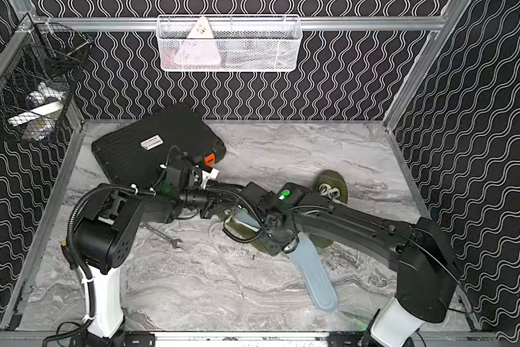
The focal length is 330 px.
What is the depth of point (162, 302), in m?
0.833
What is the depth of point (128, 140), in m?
1.079
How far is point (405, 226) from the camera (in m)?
0.487
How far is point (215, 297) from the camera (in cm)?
84.2
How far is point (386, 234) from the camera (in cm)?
48.5
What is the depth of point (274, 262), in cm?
89.8
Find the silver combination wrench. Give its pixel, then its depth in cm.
(175, 241), 93.1 cm
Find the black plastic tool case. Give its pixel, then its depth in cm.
(138, 152), 105.8 cm
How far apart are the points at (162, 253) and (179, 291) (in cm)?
11.4
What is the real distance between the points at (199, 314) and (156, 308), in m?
0.110
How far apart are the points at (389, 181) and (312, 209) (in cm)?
64.7
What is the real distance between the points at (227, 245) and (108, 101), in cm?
69.2
